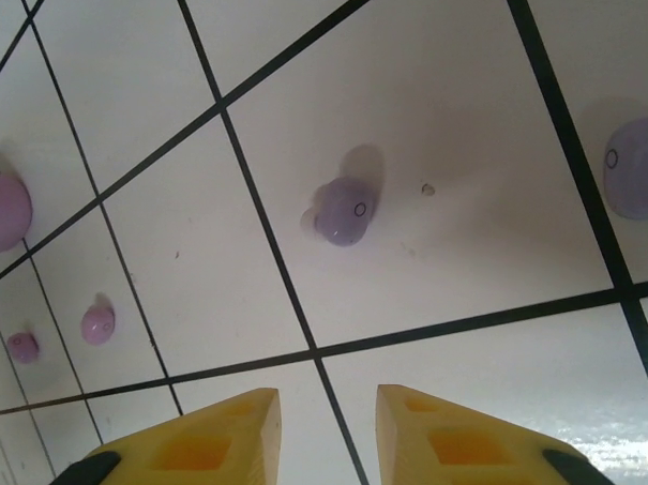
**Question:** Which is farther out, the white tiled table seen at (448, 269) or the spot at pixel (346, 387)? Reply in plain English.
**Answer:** Of the white tiled table seen at (448, 269) and the spot at pixel (346, 387), the one with the larger depth is the spot at pixel (346, 387).

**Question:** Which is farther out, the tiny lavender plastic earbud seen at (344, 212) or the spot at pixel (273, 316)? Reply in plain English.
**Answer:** Of the tiny lavender plastic earbud seen at (344, 212) and the spot at pixel (273, 316), the one with the larger depth is the spot at pixel (273, 316).

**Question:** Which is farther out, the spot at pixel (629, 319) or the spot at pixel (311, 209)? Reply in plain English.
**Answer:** Of the spot at pixel (629, 319) and the spot at pixel (311, 209), the one with the larger depth is the spot at pixel (311, 209).

